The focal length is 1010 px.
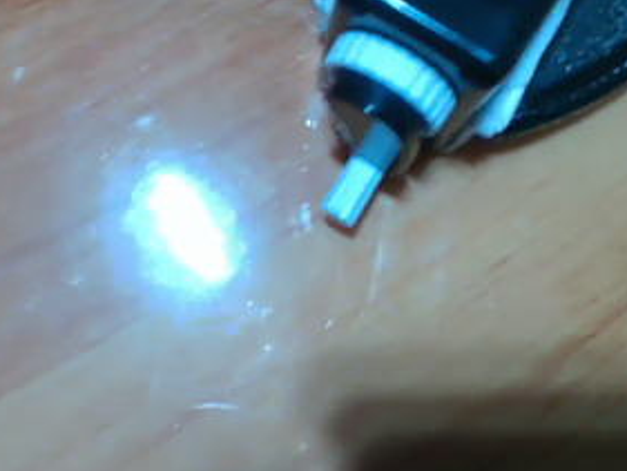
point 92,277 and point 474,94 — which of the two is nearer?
point 474,94

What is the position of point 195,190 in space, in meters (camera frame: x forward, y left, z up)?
(0.304, 0.036, 0.014)

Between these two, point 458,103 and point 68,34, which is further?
point 68,34

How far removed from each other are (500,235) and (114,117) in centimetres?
12.2

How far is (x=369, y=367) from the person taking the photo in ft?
0.993

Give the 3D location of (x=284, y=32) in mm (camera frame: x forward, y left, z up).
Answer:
(310, 9, 61)

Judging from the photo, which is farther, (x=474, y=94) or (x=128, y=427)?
(x=128, y=427)

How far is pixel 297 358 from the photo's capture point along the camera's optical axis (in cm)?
30.2

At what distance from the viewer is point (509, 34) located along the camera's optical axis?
228mm

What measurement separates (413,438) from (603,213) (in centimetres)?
8.8

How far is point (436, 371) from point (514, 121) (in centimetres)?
7.6

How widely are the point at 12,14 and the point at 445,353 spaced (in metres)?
0.166

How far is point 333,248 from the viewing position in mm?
305

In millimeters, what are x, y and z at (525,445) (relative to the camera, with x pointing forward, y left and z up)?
(303, -63, -62)

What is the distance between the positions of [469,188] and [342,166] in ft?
0.127

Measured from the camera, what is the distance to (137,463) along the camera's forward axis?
29.6 centimetres

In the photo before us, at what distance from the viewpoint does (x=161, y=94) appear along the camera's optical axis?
306 mm

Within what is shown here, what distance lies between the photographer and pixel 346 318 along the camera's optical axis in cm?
30.3

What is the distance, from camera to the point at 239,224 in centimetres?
30.4

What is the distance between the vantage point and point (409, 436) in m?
0.301

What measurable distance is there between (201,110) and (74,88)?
3.9cm
